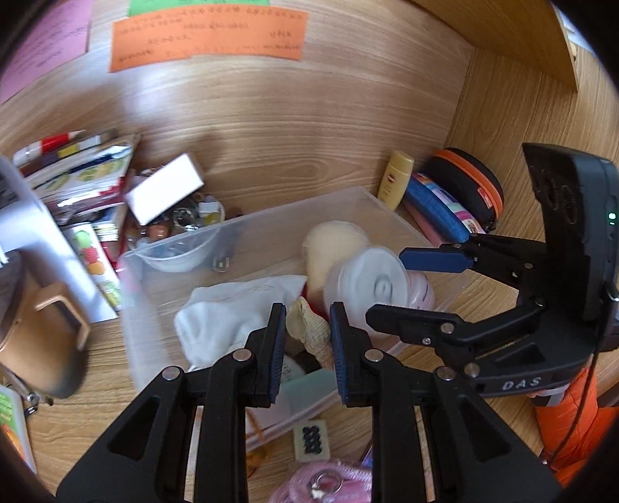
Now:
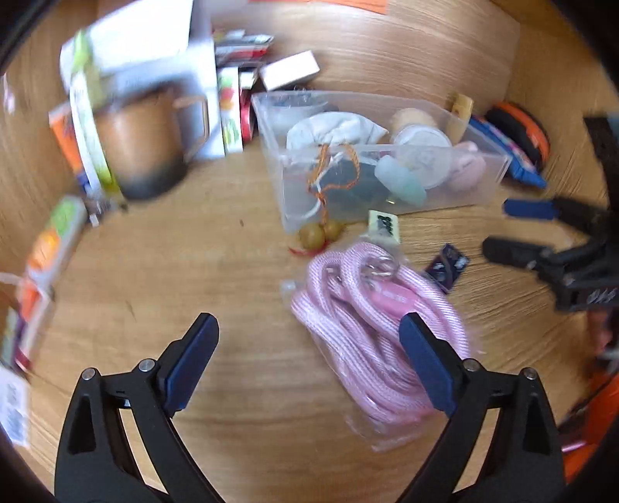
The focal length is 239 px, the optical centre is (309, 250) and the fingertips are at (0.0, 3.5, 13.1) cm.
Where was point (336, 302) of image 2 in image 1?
out of view
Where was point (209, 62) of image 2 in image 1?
[51, 229]
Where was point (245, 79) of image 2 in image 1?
[105, 231]
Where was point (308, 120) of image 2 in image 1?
[196, 310]
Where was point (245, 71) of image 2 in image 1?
[103, 216]
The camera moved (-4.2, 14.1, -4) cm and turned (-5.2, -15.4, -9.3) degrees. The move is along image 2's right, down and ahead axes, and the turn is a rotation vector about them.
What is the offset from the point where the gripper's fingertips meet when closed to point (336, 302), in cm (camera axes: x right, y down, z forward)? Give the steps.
Same point in image 1: out of view, so can't triangulate
Estimated depth: about 12.8 cm
Right of the camera = (x - centre x) * depth / focal length = (336 - 309) * 12.8 / 239 = 1.4 cm
Down from the camera = (y - centre y) * depth / focal length = (302 - 250) * 12.8 / 239 = 2.8 cm
From the fingertips = (right, down, depth) - fingertips = (1.4, 2.8, 12.8) - (0.0, 3.5, 13.1) = (1.4, -0.7, -0.3) cm
Between the fingers? yes
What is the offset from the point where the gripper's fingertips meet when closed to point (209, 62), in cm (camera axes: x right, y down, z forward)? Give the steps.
Same point in image 1: (51, 229)
Lens distortion: too large to triangulate
Estimated depth: about 17.1 cm
Right of the camera: about -10.2 cm
Down from the camera: about -19.3 cm
From the fingertips = (right, down, depth) - fingertips = (-10.2, -19.3, 17.1) - (0.0, 3.5, 13.1) = (-10.2, -22.8, 4.0) cm
Between the fingers? no
